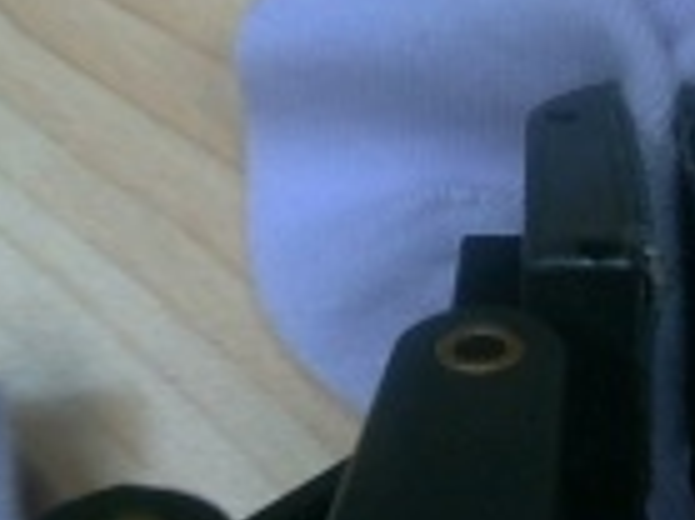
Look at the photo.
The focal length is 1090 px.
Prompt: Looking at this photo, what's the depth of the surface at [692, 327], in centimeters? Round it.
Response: around 8 centimeters

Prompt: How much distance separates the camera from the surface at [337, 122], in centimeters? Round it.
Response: around 10 centimeters

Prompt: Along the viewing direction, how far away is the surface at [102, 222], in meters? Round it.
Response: around 0.12 meters

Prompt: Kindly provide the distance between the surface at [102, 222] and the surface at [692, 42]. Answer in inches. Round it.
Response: around 3 inches

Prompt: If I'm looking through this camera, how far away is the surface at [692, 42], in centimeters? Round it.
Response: around 9 centimeters

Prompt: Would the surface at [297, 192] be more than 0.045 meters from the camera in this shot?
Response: yes

